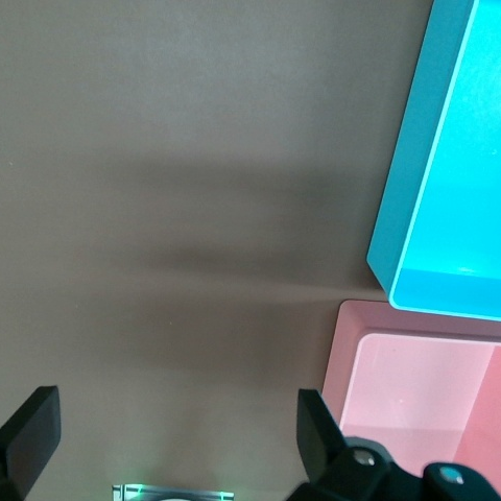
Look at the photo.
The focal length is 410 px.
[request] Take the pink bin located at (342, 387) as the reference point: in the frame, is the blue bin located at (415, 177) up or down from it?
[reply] Up
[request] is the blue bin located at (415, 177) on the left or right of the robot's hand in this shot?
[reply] Right
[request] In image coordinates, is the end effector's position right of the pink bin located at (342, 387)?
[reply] No
